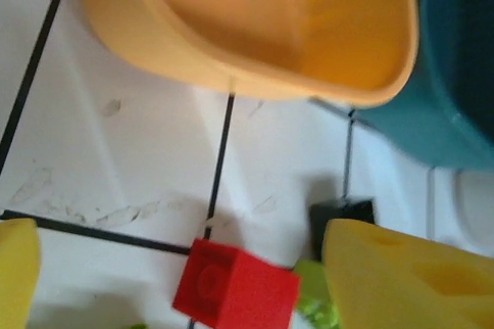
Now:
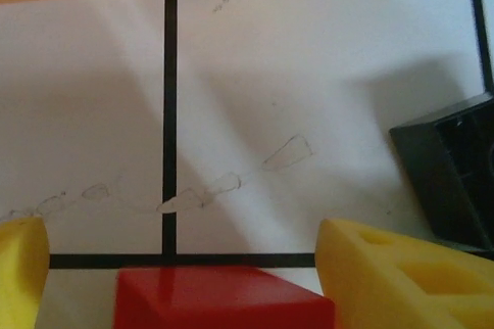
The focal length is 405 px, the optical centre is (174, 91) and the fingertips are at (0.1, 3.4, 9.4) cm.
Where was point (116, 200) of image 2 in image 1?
[184, 213]
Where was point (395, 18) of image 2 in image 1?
[318, 148]
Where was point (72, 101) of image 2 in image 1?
[174, 144]
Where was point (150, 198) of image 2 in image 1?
[201, 215]
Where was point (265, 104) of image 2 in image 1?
[261, 176]
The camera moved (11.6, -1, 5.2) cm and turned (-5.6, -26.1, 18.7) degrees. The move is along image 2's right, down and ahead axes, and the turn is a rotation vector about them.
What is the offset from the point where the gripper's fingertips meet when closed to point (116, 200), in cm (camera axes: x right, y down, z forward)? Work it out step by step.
Match in image 1: (184, 213)
Lens distortion: small
With the camera's turn undone = (184, 213) rotated by (5.6, 26.1, -18.7) degrees = (418, 142)
Shift in x = 418 - 116 = 302 px
Pixels from centre = 418 - 174 = 244 px
Depth = (focal length * move right - pixels from centre * move ahead) / shift = (405 * 11.6 - 244 * 5.2) / 302 = (4698 - 1268.8) / 302 = 3429.2 / 302 = 11.4 cm
Right of the camera = (x - centre x) * depth / focal length = (116 - 174) * 11.4 / 405 = -1.6 cm
Down from the camera = (y - centre y) * depth / focal length = (200 - 91) * 11.4 / 405 = 3.1 cm
From the fingertips = (right, down, depth) - fingertips = (-1.6, 3.1, 11.4) - (0.1, 3.4, 9.4) = (-1.7, -0.3, 2.0) cm
Would the fingertips close on that exact spot? no
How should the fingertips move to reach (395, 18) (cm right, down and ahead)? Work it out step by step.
Match in image 1: (318, 148)
Lens distortion: small
With the camera's turn undone = (318, 148) rotated by (5.6, 26.1, -18.7) degrees = (593, 17)
Shift in x = 593 - 395 = 198 px
Pixels from centre = 593 - 174 = 419 px
Depth = (focal length * move right - pixels from centre * move ahead) / shift = (405 * 11.6 - 419 * 5.2) / 198 = (4698 - 2178.8) / 198 = 2519.2 / 198 = 12.7 cm
Right of the camera = (x - centre x) * depth / focal length = (395 - 174) * 12.7 / 405 = 6.9 cm
Down from the camera = (y - centre y) * depth / focal length = (18 - 91) * 12.7 / 405 = -2.3 cm
From the fingertips = (right, down, depth) - fingertips = (6.9, -2.3, 12.7) - (0.1, 3.4, 9.4) = (6.8, -5.7, 3.3) cm
Would the fingertips close on that exact spot? no
